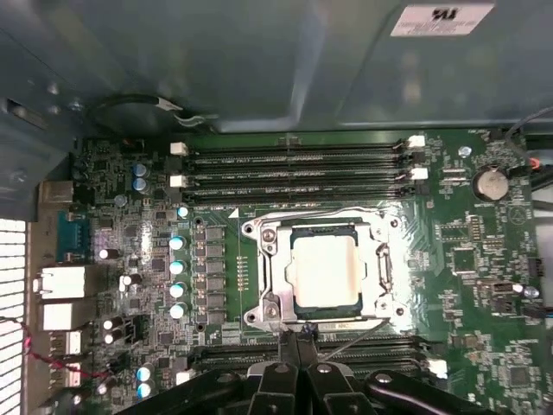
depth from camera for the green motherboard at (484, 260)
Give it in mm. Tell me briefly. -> The distance from the camera to the green motherboard at (484, 260) is 225 mm.
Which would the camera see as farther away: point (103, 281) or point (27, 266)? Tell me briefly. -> Comparing point (27, 266) and point (103, 281), the more distant object is point (103, 281).
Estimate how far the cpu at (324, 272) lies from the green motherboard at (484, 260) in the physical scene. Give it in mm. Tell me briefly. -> The 3D distance between the green motherboard at (484, 260) and the cpu at (324, 272) comes to 109 mm.
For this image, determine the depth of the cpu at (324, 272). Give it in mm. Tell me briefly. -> From where the picture was taken, the cpu at (324, 272) is about 213 mm away.
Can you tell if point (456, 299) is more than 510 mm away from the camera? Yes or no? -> no
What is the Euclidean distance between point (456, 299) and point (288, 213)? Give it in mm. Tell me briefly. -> The actual distance between point (456, 299) and point (288, 213) is close to 123 mm.
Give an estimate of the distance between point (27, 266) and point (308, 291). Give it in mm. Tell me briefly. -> As the crow flies, point (27, 266) to point (308, 291) is 157 mm.
